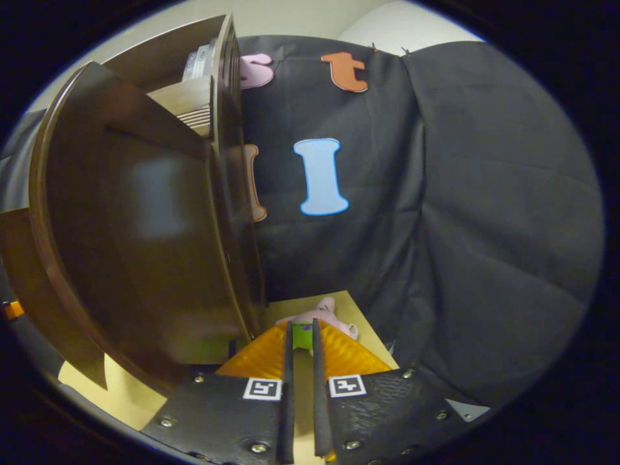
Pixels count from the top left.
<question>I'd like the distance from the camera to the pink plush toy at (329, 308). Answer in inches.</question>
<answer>It's roughly 24.0 in from the lens.</answer>
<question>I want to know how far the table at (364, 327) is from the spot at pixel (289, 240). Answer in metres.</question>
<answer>Straight line: 0.410 m.</answer>
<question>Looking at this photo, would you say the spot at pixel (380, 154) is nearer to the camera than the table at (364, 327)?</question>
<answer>nope</answer>
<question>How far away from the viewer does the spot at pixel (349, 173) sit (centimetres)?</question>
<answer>Maybe 68.8 cm.</answer>
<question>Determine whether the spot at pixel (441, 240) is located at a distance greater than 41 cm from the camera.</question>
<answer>yep</answer>
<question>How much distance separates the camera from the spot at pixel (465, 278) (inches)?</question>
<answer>It's 24.3 in away.</answer>
